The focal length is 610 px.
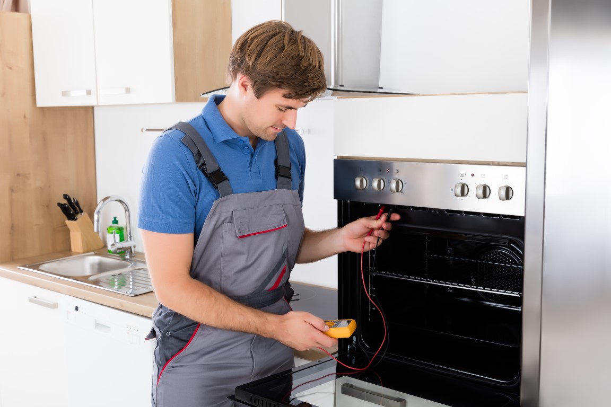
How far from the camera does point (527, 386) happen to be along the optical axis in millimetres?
1066

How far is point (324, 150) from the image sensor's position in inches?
86.4

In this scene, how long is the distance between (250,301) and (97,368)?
100 centimetres

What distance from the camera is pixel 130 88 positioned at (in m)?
2.19

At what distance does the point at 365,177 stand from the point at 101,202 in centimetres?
163

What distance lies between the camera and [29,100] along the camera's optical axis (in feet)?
8.76

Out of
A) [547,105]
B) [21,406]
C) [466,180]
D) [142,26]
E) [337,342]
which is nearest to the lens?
[547,105]

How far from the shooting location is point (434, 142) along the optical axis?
1214 millimetres

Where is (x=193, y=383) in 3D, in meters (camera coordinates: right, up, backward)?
(-0.25, -0.40, -1.37)

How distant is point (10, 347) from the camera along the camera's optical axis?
2521mm

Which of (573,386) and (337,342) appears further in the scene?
(337,342)

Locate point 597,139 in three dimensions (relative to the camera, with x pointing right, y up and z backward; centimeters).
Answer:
(47, 10, -99)

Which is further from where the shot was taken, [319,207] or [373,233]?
[319,207]

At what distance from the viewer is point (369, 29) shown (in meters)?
1.54

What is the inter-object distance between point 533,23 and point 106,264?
87.2 inches

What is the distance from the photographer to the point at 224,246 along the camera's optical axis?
1.34 meters

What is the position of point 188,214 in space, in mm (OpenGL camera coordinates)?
(-245, -23, -1281)

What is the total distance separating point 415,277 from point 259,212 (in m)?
0.37

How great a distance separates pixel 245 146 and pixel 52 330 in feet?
4.51

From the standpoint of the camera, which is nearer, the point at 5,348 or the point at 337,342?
the point at 337,342

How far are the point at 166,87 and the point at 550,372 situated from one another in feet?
4.92

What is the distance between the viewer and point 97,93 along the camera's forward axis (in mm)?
2346

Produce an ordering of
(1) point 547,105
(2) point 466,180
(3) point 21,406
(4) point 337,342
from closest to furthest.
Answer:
(1) point 547,105
(2) point 466,180
(4) point 337,342
(3) point 21,406
